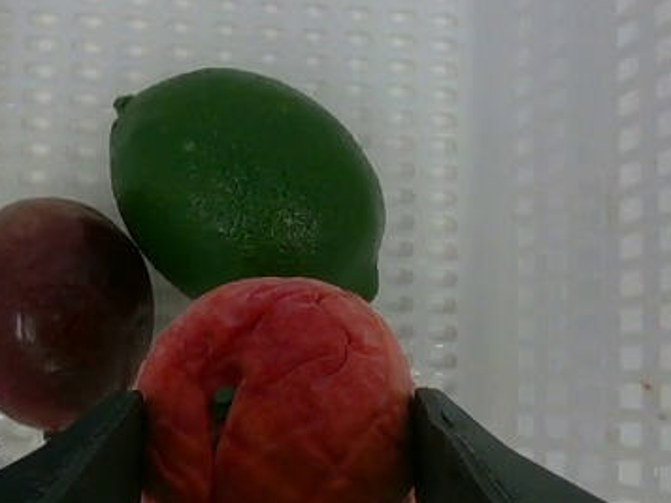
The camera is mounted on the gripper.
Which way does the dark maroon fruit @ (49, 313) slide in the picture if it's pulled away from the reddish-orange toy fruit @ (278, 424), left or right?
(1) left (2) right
(1)
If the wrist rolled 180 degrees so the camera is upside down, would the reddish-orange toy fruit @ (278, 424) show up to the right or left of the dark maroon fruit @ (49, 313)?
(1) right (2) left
(2)
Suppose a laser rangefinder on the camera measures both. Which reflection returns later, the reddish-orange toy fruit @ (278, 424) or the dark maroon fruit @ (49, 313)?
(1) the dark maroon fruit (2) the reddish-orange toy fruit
(1)
